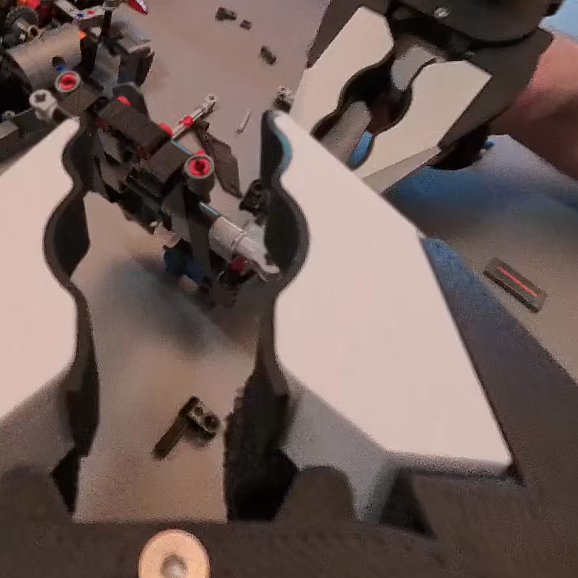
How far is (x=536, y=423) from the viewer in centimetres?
7.6

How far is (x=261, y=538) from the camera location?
57 mm

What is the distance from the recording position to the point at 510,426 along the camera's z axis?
0.247 ft

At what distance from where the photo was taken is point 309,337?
8.0 centimetres

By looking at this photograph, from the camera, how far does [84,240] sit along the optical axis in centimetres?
10.7

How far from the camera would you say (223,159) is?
313 millimetres

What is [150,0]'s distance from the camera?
1.270 feet
